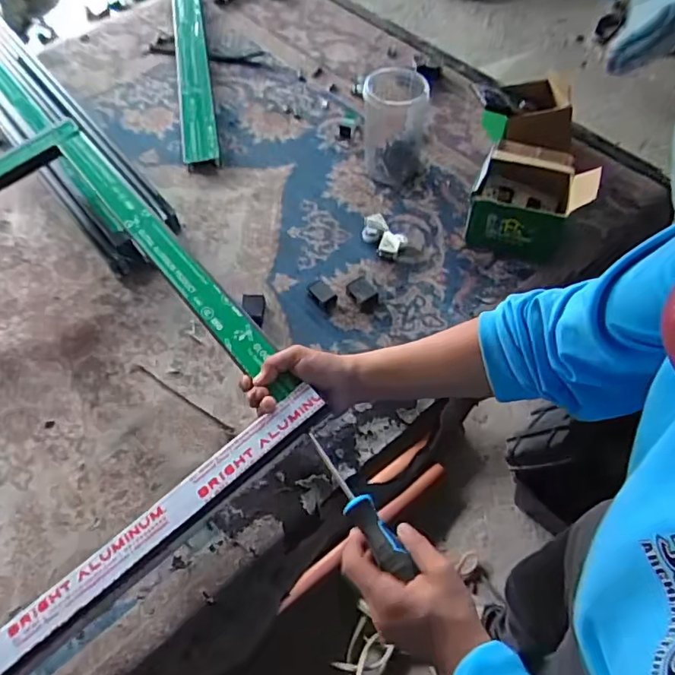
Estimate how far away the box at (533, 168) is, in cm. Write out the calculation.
Endpoints: (536, 79), (535, 259)
True size ~ 31.0 cm
Size in pixels = sqrt((536 - 535)**2 + (259 - 79)**2) = 180 px
Focal length ~ 540 px
Depth = focal length * true size / size in pixels = 540 * 31.0 / 180 = 93.0 cm
